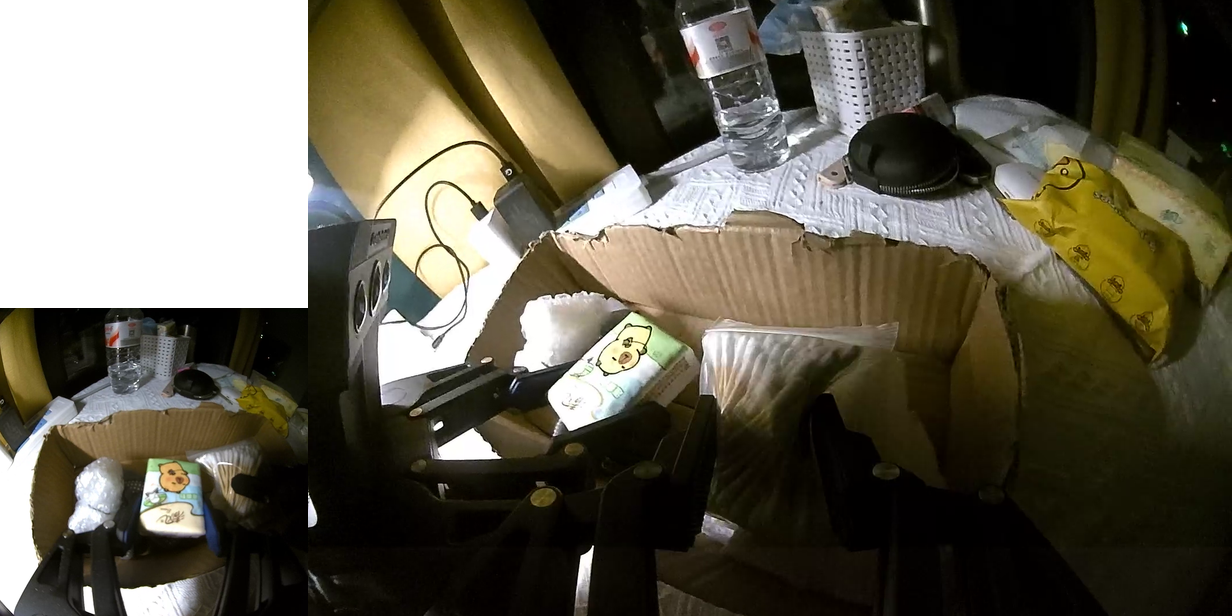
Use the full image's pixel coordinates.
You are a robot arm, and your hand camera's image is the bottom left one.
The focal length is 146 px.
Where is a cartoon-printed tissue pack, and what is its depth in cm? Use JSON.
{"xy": [173, 495], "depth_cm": 10.3}
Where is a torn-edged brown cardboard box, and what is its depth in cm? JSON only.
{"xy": [161, 431], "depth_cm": 14.8}
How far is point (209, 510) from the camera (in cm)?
9.1
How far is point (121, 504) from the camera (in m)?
0.104
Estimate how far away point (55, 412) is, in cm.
18.0
